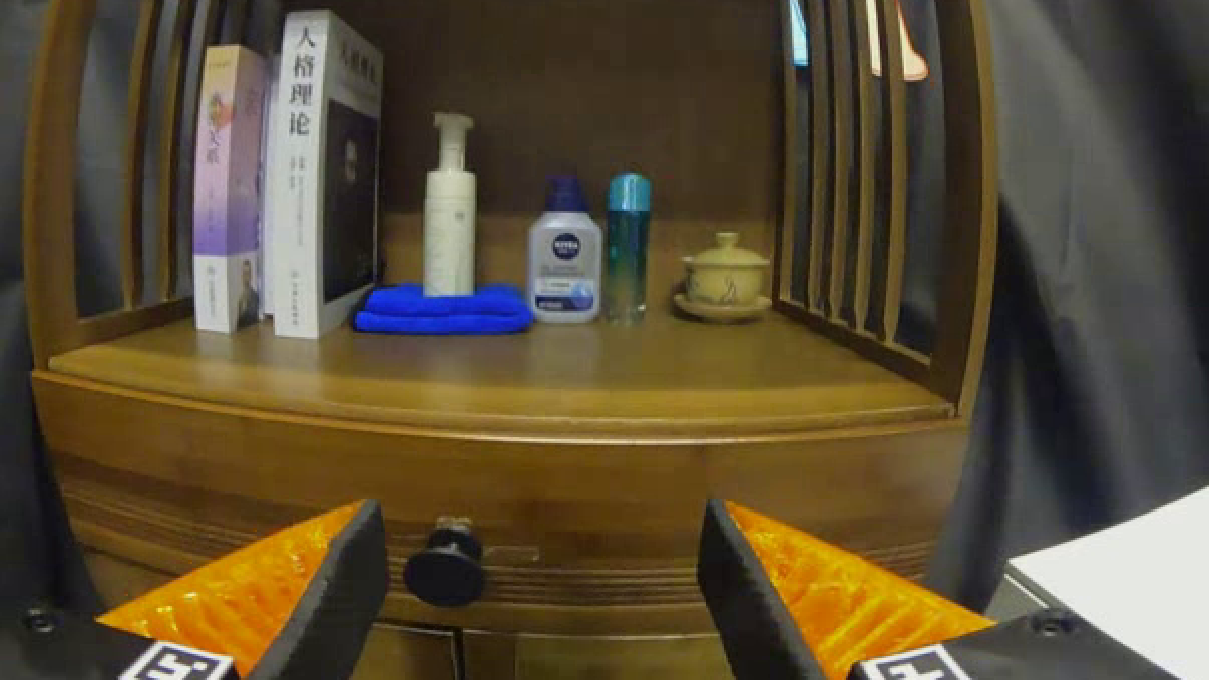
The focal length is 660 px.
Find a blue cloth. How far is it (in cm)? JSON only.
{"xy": [397, 309], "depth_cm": 48.5}
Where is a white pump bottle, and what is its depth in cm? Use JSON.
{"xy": [452, 183], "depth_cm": 54.9}
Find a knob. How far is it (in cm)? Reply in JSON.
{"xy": [442, 570], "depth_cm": 25.5}
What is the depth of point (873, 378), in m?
0.37
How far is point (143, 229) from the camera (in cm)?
45.5
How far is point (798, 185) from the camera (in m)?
0.62
